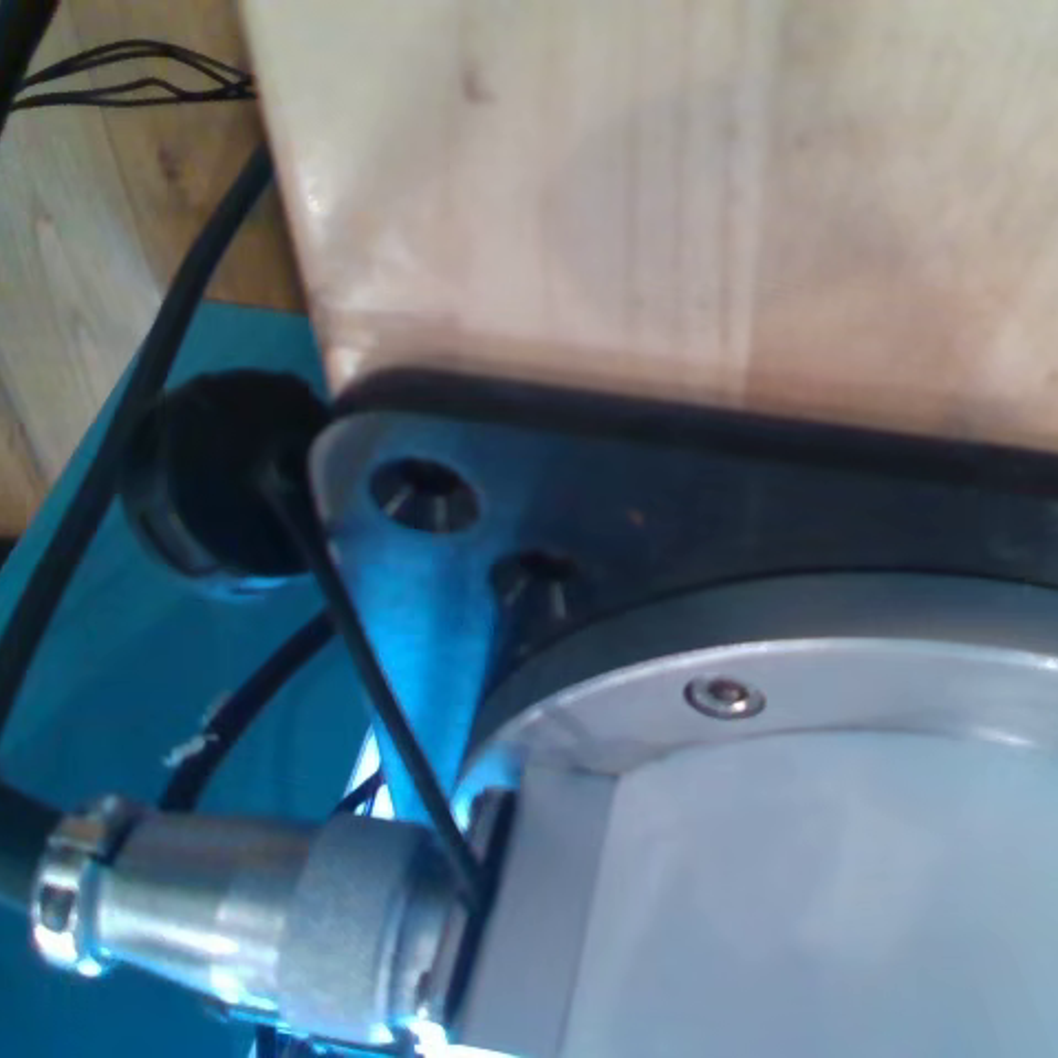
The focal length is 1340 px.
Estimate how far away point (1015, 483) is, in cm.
12.2
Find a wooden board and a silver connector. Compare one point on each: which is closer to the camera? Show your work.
Wooden board: pixel (1041, 221), depth ≈ 10.5 cm
Silver connector: pixel (311, 926), depth ≈ 15.0 cm
Compare the depths: 10.5 < 15.0
Answer: wooden board
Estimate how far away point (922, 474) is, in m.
0.122
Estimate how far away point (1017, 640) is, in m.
0.128
